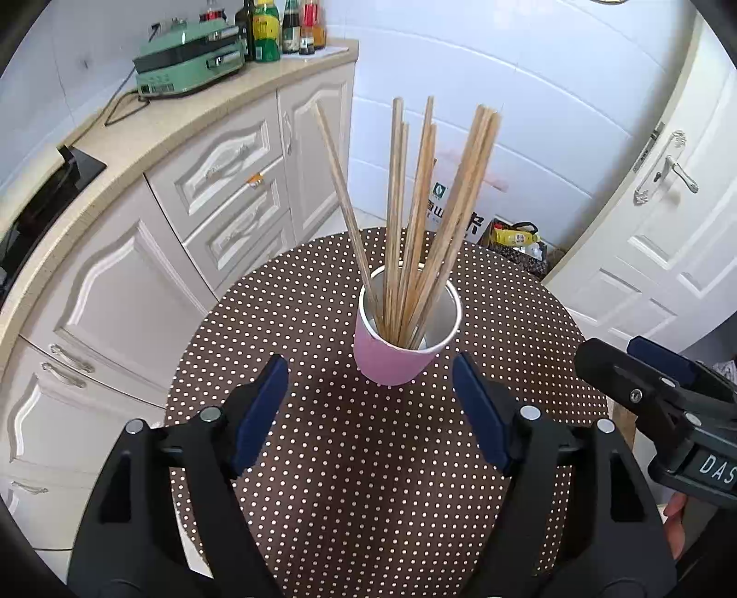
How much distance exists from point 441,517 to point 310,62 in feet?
3.267

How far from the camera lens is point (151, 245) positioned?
1.500 feet

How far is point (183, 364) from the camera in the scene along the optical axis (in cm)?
26.2

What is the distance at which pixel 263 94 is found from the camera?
1.734 ft

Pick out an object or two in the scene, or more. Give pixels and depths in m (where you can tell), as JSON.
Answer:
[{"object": "green cooking appliance", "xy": [189, 65]}, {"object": "pink cup", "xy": [392, 359], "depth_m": 0.208}, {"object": "round table", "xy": [321, 460], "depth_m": 0.231}, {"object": "beige counter", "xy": [185, 120], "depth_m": 0.400}]

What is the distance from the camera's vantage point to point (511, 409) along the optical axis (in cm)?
8.1

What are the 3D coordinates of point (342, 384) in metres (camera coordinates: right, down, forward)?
(-0.028, 0.100, 0.275)

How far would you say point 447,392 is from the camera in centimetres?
27.8

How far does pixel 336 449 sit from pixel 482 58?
0.980 metres

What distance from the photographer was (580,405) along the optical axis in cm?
26.9

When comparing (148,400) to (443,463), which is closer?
(443,463)

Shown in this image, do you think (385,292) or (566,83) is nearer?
(385,292)

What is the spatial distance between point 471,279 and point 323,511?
1.063 feet

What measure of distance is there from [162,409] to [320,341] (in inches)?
30.64

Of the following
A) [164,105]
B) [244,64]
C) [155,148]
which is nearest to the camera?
[155,148]

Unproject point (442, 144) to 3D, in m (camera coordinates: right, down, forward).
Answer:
(0.259, -0.507, 0.902)

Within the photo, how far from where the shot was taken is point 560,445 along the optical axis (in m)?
0.061

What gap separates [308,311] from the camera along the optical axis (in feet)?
1.033
